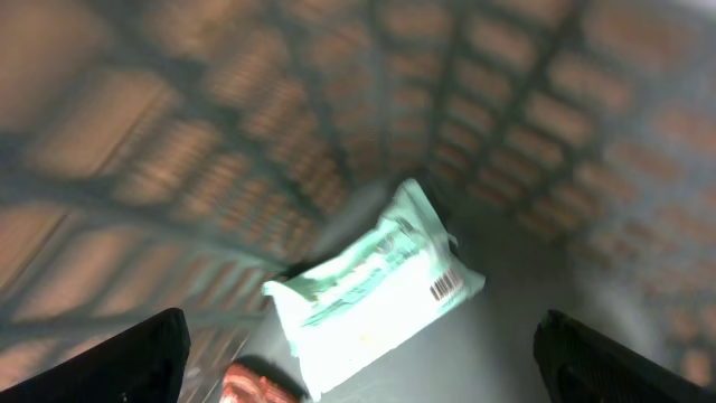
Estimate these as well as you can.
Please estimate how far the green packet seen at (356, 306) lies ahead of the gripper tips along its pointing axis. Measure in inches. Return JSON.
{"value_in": 4.5}
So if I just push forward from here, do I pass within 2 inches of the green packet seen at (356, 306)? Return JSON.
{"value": false}
